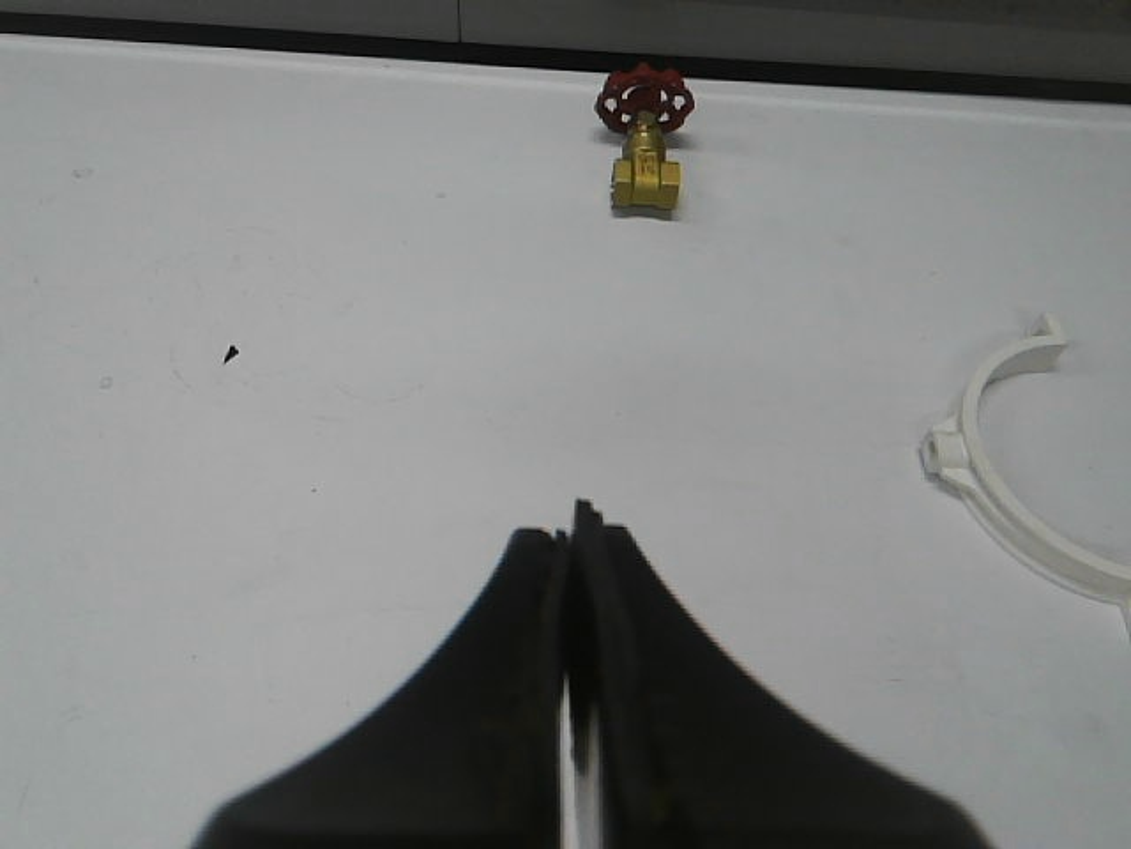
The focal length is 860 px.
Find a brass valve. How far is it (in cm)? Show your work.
Position in the image: (645, 105)
Endpoints: (638, 204), (647, 66)
Apparent size = sqrt((647 - 638)^2 + (204 - 66)^2) = 138 px
Physical size: about 7.5 cm
Depth = focal length * physical size / apparent size = 860 * 7.5 / 138 = 46.7 cm
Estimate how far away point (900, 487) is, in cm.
36.8
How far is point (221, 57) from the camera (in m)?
0.53
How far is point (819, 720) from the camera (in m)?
0.31
